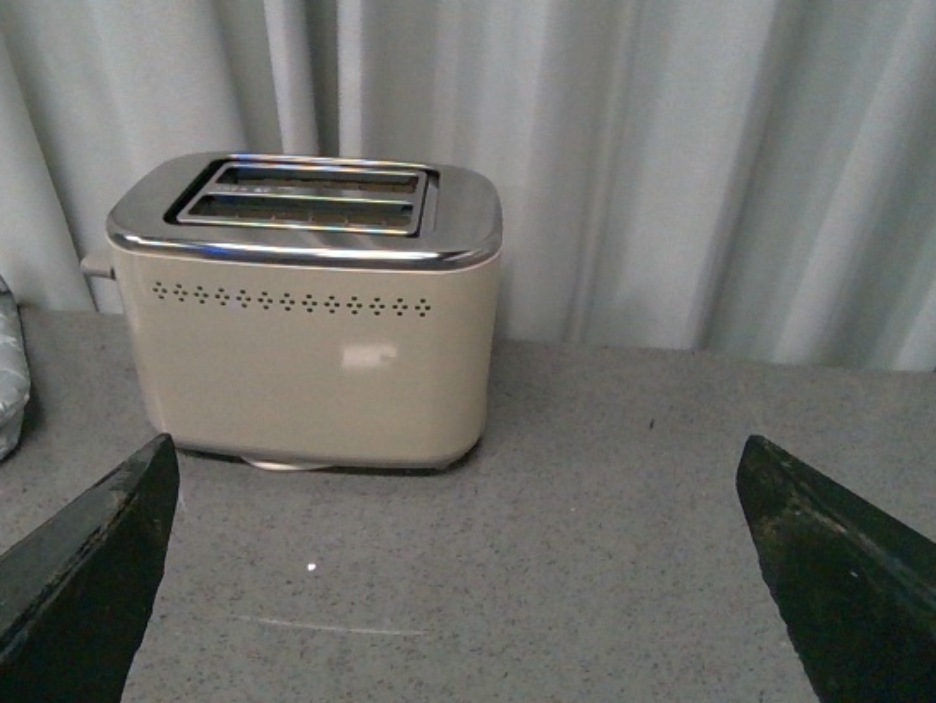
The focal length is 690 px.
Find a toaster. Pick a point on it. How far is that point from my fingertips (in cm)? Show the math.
Where the fingertips would meet: pixel (442, 453), depth ≈ 10.0 cm
Toaster: pixel (309, 299), depth ≈ 40.2 cm
Forward = object depth − fingertip depth = 40.2 − 10.0 = 30.2 cm
Right of the fingertips ≈ -5.4 cm
Down from the fingertips ≈ -2.3 cm
Straight-line distance = √(forward² + right² + down²) = √(30.2² + (-5.4)² + (-2.3)²) = 30.8 cm
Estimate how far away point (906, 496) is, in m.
0.468
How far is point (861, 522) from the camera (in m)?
0.078
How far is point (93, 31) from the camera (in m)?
0.546
